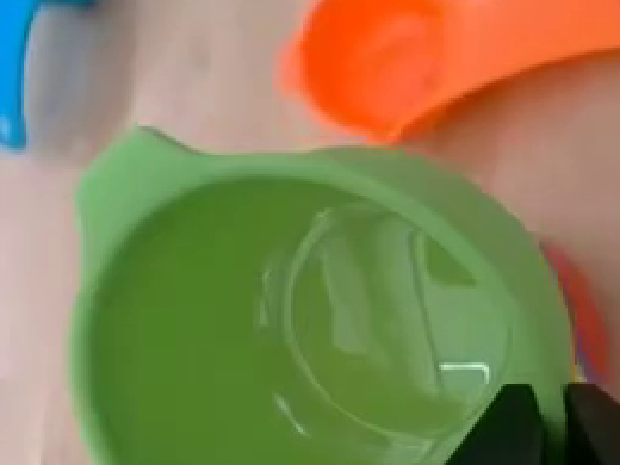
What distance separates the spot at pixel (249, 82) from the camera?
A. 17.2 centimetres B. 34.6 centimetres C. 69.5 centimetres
B
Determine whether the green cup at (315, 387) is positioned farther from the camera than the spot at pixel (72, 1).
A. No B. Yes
A
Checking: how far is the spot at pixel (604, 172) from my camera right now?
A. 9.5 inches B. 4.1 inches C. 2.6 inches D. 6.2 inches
A
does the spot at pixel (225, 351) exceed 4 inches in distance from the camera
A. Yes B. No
A
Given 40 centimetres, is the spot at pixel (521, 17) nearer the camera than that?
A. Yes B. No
A
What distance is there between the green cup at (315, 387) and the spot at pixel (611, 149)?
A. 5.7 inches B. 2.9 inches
A
